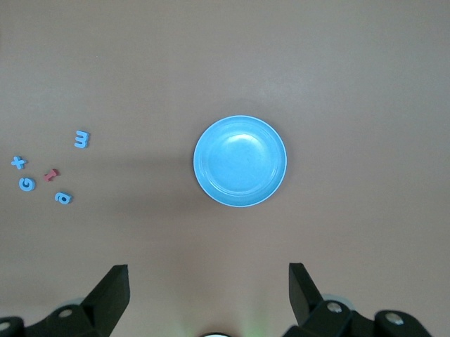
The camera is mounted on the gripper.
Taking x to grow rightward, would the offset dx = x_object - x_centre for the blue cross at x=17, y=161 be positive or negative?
negative
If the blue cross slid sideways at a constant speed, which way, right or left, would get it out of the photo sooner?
left
